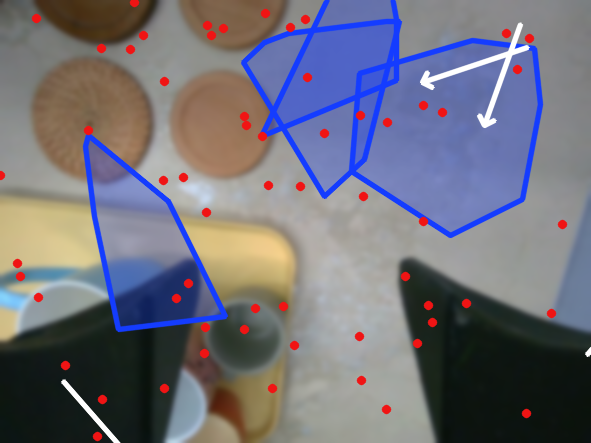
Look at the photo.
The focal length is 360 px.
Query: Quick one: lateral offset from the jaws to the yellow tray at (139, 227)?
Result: Left: 5.9 inches.
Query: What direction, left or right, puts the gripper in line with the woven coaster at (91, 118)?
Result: Left.
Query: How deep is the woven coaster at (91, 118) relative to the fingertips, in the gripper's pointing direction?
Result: Approx. 7.6 inches.
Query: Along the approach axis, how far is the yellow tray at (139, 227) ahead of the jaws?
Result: Approx. 5.1 inches.
